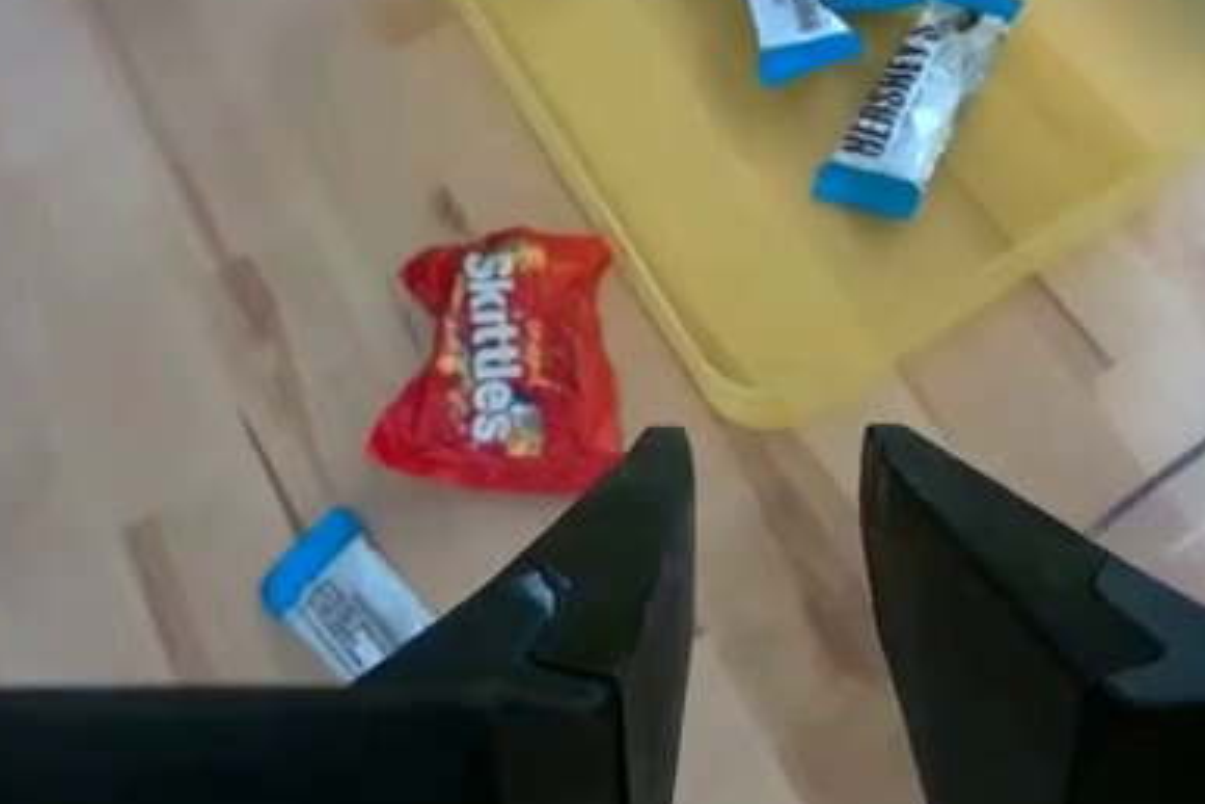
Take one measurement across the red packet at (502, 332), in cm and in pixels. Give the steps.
Physical size ≈ 7.8 cm
Opposite edges: (493, 491), (508, 230)
Size in pixels = √((508 - 493)² + (491 - 230)²) = 261 px
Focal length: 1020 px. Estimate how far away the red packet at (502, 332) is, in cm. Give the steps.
Depth = focal length × physical size / size in pixels = 1020 × 7.8 / 261 = 30.5 cm
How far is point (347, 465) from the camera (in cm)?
29.6
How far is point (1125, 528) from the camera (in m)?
0.284
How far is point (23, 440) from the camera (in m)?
0.300
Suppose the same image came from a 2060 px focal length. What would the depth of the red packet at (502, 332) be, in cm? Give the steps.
Depth = focal length × physical size / size in pixels = 2060 × 7.8 / 261 = 61.6 cm
